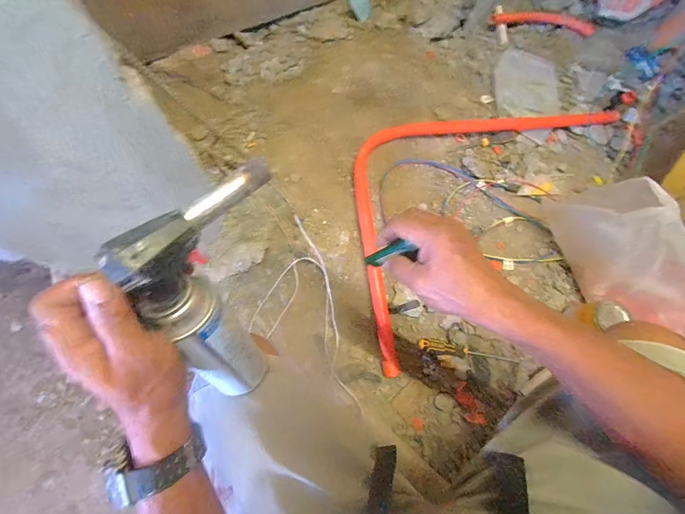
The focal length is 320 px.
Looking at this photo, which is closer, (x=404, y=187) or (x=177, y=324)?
(x=177, y=324)

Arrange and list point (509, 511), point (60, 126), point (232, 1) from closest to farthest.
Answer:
point (60, 126)
point (509, 511)
point (232, 1)

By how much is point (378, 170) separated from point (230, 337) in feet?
2.25

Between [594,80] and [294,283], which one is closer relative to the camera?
[294,283]

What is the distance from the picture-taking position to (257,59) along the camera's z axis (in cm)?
105.4

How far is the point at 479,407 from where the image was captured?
707 millimetres

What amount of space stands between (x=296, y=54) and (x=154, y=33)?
1.435ft

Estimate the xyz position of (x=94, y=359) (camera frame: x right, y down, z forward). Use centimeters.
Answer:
(-17.2, 7.1, 22.5)

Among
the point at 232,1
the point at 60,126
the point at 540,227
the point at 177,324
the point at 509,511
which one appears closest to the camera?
the point at 177,324

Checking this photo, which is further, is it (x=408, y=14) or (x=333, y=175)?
(x=408, y=14)

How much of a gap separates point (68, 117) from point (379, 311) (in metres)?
0.62

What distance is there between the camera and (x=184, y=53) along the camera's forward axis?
1.05 meters

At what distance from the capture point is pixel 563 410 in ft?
1.28

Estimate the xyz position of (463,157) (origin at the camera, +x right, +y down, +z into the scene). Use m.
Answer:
(0.346, -0.285, 0.932)

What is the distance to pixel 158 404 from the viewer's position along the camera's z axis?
0.821ft

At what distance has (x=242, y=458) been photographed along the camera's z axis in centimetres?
38.0

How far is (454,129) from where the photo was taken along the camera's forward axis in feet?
3.08

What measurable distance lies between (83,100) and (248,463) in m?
0.43

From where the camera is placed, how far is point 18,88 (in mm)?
290

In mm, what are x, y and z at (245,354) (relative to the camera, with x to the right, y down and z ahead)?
(-104, 104, 348)

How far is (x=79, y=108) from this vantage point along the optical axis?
13.37 inches

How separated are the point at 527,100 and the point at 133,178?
1110mm

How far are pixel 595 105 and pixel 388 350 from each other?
1000 mm
